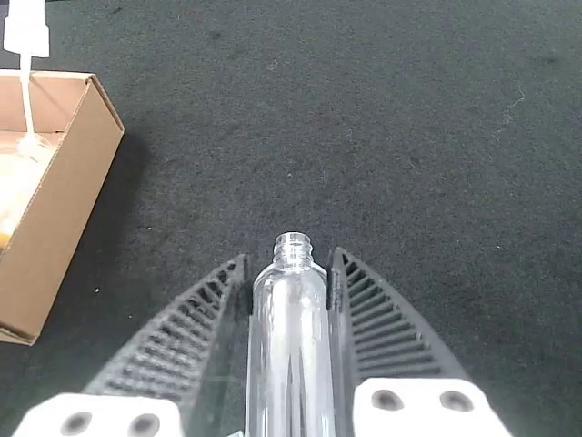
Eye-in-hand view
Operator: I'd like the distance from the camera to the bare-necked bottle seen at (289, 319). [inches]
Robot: 5.1 inches
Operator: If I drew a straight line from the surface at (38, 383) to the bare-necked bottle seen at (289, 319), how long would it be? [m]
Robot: 0.164 meters
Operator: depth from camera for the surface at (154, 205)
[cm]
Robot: 26.7 centimeters
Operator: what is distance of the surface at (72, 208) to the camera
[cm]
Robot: 24.7 centimeters
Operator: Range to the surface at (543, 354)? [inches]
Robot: 7.6 inches
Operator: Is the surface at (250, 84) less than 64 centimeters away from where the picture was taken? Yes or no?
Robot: yes
